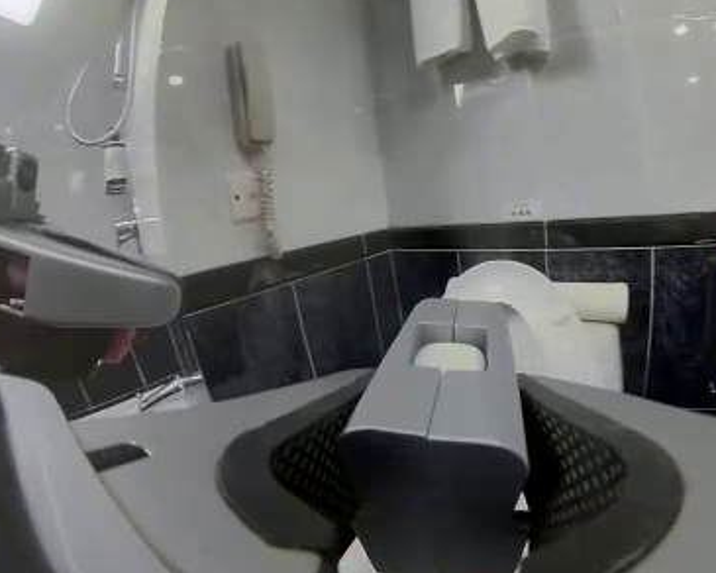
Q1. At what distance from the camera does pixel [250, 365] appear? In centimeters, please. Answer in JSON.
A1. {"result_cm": 62.9}

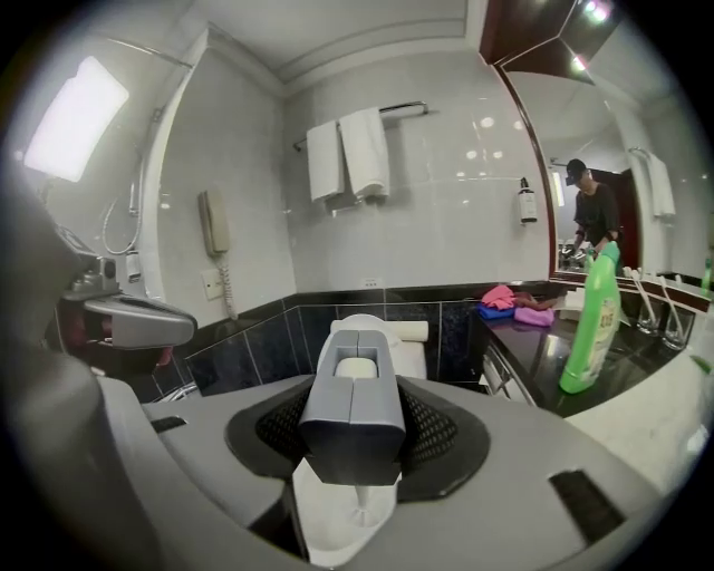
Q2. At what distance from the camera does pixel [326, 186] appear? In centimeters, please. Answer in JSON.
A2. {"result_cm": 58.2}

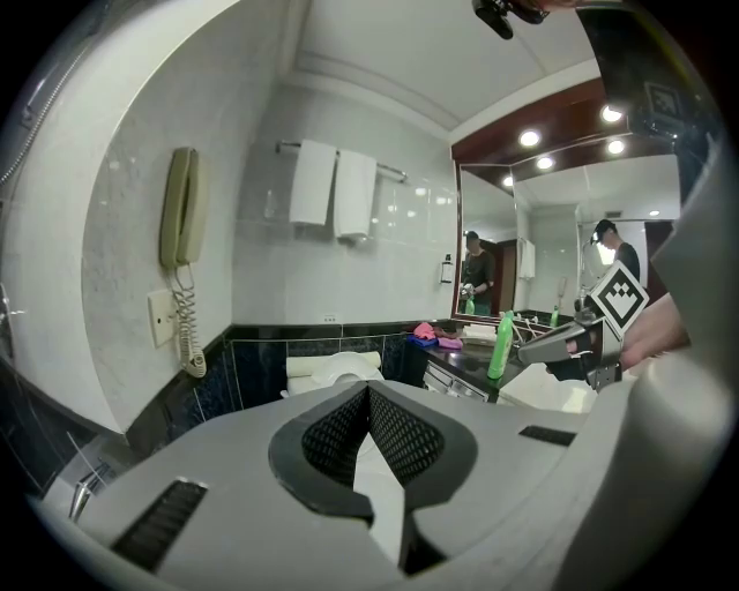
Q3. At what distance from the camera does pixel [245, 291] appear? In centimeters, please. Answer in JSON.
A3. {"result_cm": 59.7}

